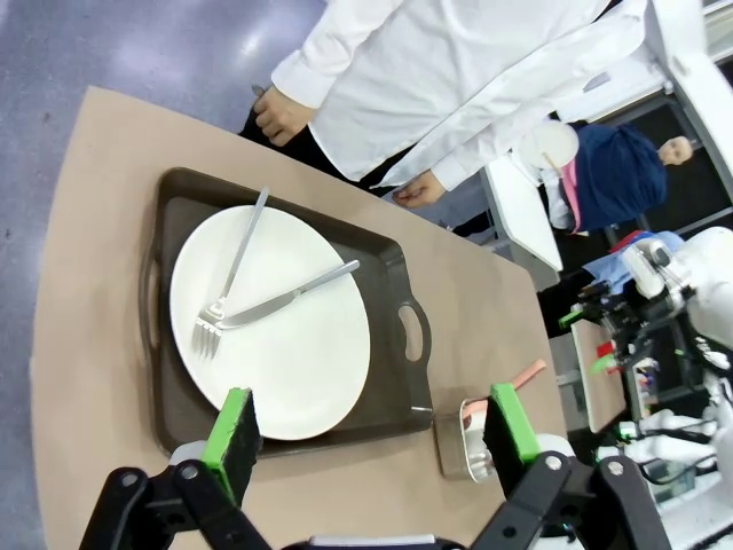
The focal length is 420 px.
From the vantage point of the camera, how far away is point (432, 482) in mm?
553

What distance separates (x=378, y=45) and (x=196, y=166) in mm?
325

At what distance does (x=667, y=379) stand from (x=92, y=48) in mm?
5328

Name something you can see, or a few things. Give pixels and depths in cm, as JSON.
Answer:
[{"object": "round flat white plate", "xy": [286, 356], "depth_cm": 43.5}, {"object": "silver fork", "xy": [235, 265], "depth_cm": 40.2}, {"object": "dark brown rectangular handled tray", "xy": [386, 281], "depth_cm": 63.0}]

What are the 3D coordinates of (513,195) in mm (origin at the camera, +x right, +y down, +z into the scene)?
(540, -314, 1437)

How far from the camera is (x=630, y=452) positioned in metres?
1.62

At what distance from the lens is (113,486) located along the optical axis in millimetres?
83

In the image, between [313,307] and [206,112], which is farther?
[206,112]

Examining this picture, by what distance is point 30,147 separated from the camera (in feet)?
3.16

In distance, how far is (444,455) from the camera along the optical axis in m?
0.57

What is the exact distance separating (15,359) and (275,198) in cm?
93.7

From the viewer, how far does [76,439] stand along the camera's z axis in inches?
10.13

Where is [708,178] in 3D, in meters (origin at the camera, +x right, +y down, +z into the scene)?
(3.372, -1.015, 3.006)

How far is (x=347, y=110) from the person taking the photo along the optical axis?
2.101 feet

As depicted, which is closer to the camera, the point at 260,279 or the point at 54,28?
the point at 260,279

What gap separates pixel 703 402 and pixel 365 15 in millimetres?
4873

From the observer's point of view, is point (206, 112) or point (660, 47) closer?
point (206, 112)

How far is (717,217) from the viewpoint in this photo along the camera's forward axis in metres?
2.97
